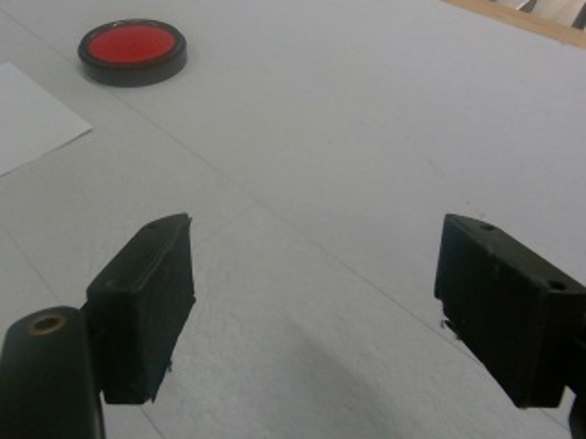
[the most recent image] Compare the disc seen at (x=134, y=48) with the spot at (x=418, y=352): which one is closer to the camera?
the spot at (x=418, y=352)
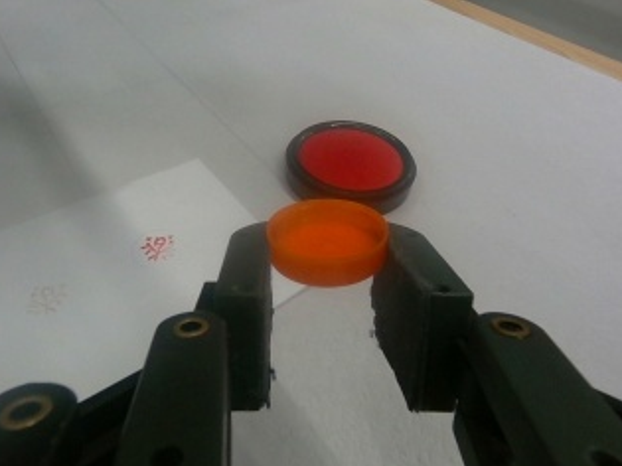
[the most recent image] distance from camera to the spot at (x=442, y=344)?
7.4 centimeters
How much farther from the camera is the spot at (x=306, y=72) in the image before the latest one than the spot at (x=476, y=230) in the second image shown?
5.3 centimeters
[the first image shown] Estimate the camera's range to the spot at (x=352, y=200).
19.5 centimeters
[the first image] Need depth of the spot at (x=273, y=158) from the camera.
21.1 centimeters
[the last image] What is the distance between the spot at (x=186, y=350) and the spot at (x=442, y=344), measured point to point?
4.3 centimeters
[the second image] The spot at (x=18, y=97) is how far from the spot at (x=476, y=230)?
28.6 centimeters
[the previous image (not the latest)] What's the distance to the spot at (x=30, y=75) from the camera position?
24.8 centimeters
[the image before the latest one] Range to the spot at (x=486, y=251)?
8.2 centimeters
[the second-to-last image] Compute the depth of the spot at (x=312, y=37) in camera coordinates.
30.4 centimeters
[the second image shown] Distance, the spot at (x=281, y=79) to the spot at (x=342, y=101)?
4.9 centimeters
